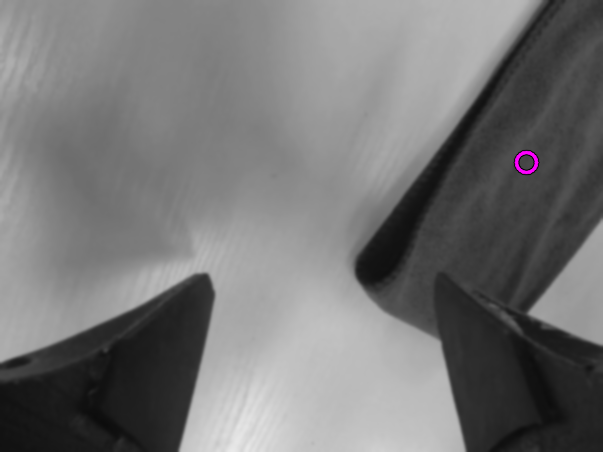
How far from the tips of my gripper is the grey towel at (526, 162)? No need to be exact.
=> It's 6in.
